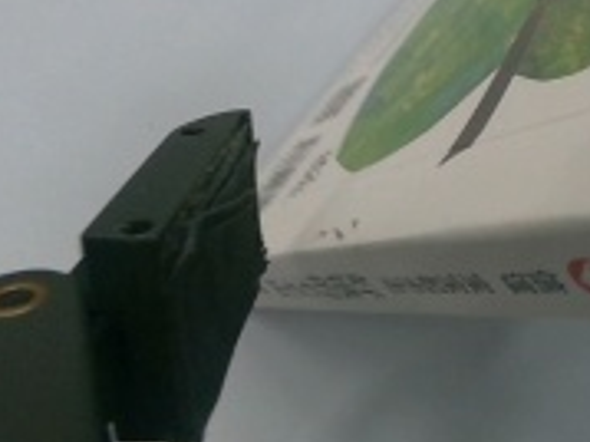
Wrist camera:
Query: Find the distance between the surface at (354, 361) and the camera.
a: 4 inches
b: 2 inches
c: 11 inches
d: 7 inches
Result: d
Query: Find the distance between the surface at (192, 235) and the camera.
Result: 3 inches
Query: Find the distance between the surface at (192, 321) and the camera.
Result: 3 inches
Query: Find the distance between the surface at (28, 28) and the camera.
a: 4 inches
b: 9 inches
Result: b
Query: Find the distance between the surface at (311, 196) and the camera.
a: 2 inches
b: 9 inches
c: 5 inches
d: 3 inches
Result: c
